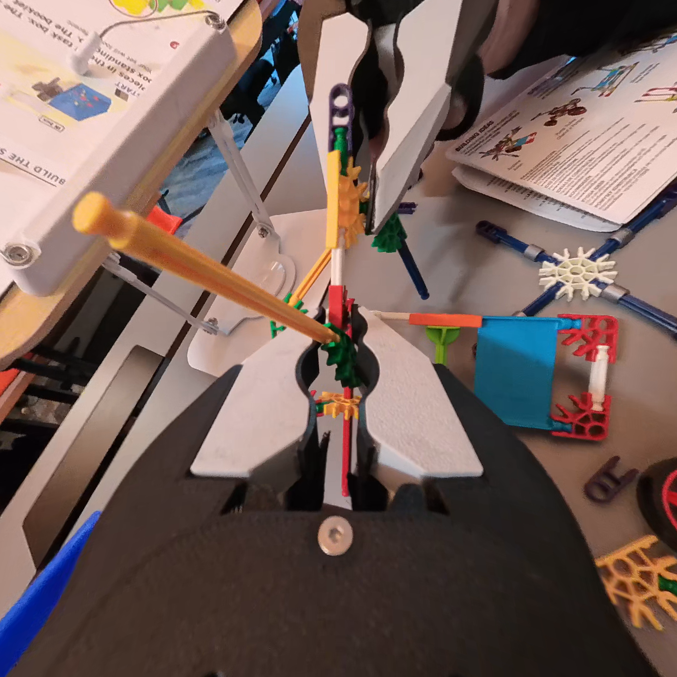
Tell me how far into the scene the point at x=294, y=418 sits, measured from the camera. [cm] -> 7.5 cm
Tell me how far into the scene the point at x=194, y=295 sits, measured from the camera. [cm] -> 40.5 cm
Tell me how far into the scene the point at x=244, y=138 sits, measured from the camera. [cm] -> 305.8 cm
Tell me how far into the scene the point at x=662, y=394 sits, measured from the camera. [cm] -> 14.3 cm
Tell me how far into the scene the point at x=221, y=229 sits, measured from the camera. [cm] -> 45.6 cm
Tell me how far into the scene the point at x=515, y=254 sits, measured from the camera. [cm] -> 21.1 cm
